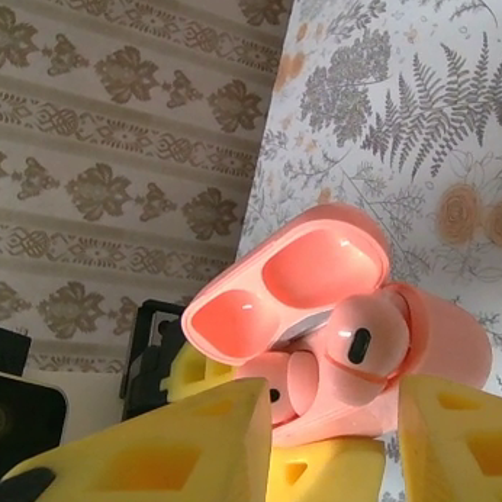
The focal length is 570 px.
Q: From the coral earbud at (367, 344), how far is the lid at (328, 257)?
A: 2 centimeters.
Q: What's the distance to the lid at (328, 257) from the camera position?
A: 11 centimeters.
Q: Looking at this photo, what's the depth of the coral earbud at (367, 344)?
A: 10 centimeters.
